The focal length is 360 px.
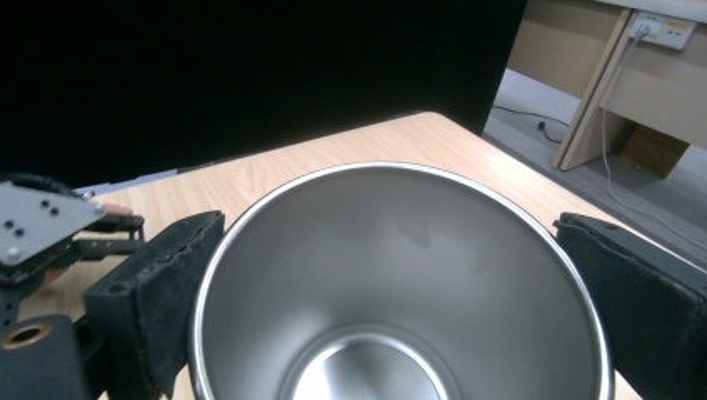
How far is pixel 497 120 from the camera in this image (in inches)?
82.17

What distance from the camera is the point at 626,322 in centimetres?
6.9

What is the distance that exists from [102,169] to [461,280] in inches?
47.88

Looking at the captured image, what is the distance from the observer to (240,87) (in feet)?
3.532

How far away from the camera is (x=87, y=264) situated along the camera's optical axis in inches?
13.84

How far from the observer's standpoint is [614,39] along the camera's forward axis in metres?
1.338

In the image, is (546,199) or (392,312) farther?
(546,199)

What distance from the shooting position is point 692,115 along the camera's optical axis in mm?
1257

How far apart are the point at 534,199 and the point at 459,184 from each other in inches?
16.55

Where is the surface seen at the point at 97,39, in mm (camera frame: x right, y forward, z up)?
(-603, 850, 380)

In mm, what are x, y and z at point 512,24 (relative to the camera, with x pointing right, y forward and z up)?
(602, 1356, 662)

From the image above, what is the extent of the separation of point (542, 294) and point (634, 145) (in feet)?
6.838

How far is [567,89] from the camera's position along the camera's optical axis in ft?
5.100

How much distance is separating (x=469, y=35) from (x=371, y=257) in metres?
1.448

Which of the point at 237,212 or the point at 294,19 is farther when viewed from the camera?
the point at 294,19

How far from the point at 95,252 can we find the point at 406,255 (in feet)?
0.955

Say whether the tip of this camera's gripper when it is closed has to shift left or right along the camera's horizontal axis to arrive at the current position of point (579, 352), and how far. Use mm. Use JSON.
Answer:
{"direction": "right", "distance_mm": 36}

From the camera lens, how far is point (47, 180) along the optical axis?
0.802 feet

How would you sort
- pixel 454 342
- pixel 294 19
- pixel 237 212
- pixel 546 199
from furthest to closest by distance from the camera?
pixel 294 19
pixel 546 199
pixel 237 212
pixel 454 342

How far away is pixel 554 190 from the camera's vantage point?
0.474m

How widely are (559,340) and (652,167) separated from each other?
210.5 cm

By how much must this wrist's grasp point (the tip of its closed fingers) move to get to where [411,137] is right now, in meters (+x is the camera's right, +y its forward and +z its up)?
(0.082, 0.457, 0.104)

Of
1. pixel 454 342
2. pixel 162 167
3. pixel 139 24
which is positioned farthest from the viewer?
pixel 162 167

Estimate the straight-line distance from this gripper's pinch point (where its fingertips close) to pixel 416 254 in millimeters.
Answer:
17

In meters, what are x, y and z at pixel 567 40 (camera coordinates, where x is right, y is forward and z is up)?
(0.889, 1.489, 0.659)

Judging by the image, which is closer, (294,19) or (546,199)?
(546,199)

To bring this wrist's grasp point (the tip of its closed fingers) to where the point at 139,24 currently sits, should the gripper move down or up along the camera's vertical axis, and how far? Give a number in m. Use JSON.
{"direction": "up", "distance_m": 0.430}
